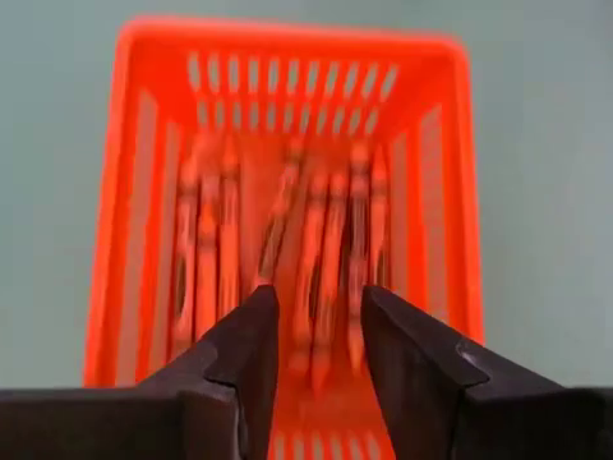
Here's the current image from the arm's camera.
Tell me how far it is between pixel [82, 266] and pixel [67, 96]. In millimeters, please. 93 mm.
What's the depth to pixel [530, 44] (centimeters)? 22.3 cm.
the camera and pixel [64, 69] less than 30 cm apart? Yes.
